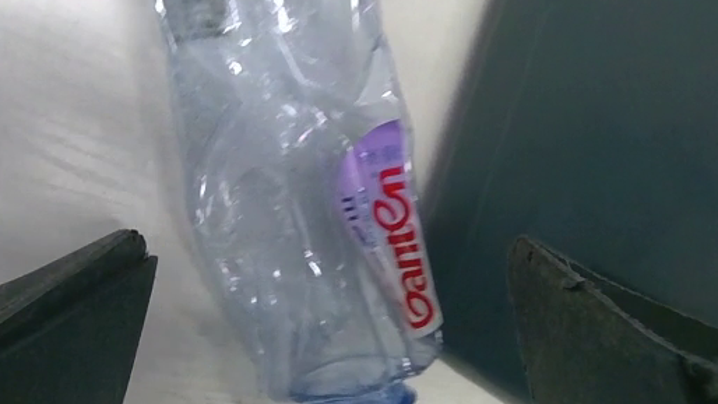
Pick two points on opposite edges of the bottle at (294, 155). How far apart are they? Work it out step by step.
Real span ≈ 6.1 cm
Opposite edges: (186, 177), (408, 134)
Span in the image = √((408 − 186)² + (177 − 134)²) = 226 px
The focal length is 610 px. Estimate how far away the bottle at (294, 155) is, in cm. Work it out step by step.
Depth = focal length × real span ÷ span in the image = 610 × 6.1 ÷ 226 = 16.5 cm
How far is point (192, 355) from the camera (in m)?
0.167
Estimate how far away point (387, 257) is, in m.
0.166
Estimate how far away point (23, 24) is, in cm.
13.9
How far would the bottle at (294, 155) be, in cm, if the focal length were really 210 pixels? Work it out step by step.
Depth = focal length × real span ÷ span in the image = 210 × 6.1 ÷ 226 = 5.7 cm
